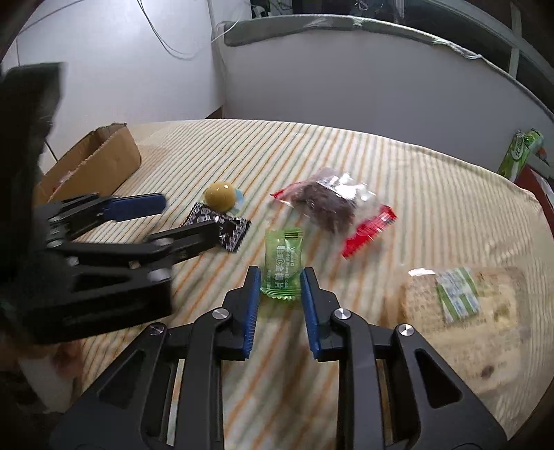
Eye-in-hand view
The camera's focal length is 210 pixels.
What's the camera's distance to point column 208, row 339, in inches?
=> Roughly 2.4 inches from the viewpoint.
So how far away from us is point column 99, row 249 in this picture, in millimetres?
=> 71 millimetres, roughly.
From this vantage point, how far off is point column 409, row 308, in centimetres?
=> It's about 8.1 centimetres away.
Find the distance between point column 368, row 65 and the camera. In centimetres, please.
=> That's 45.2 centimetres.
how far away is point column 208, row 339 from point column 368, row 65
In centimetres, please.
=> Best guess: 68.2 centimetres.
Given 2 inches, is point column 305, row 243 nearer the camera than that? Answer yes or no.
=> no
